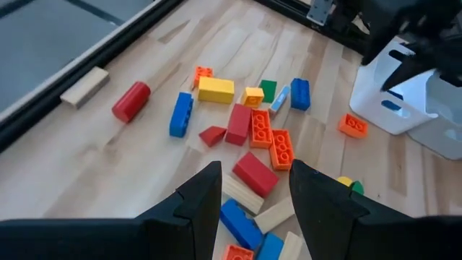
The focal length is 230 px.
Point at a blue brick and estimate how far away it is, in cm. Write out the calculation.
Pixel: (244, 230)
Opposite edges: (231, 232), (248, 219)
Size in the image = sqrt((248 - 231)^2 + (232 - 219)^2) = 21 px
Real size ≈ 2.8 cm
Depth = focal length * real size / size in the image = 230 * 2.8 / 21 = 30.7 cm
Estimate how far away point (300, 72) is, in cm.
52.3
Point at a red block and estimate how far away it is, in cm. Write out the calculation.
Pixel: (250, 170)
Opposite edges: (240, 159), (271, 189)
Size in the image = sqrt((271 - 240)^2 + (189 - 159)^2) = 43 px
Real size ≈ 6.1 cm
Depth = focal length * real size / size in the image = 230 * 6.1 / 43 = 32.6 cm
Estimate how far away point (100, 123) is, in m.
0.347
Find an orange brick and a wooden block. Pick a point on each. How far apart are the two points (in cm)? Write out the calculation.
Orange brick: pixel (260, 126), depth ≈ 39.6 cm
Wooden block: pixel (85, 87), depth ≈ 35.3 cm
Offset in the image plane ≈ 27.8 cm
Depth offset = 39.6 - 35.3 = 4.3 cm
Distance = sqrt(offset in the image plane^2 + depth offset^2) = sqrt(27.8^2 + 4.3^2) = 28.1 cm
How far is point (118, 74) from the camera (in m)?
0.398
